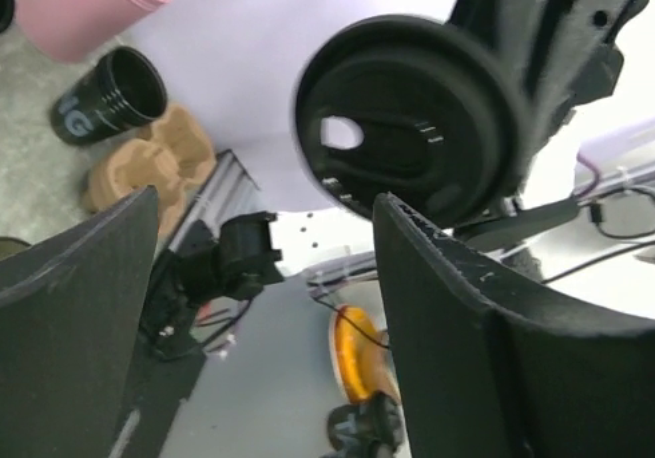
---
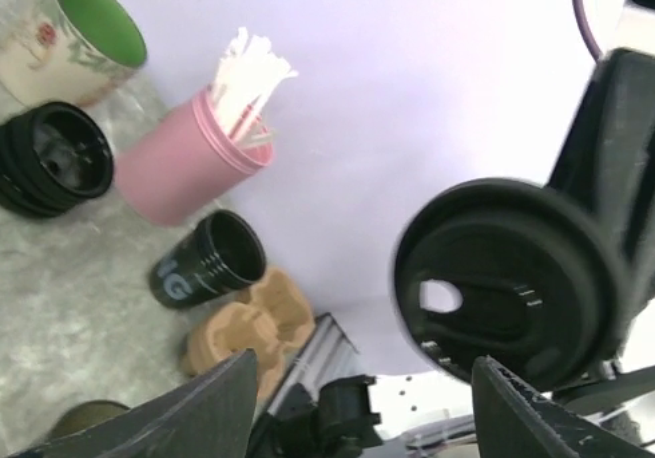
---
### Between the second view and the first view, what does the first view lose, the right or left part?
left

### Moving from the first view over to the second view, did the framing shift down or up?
up

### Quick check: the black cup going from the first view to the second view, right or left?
right

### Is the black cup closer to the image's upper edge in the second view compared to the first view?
no

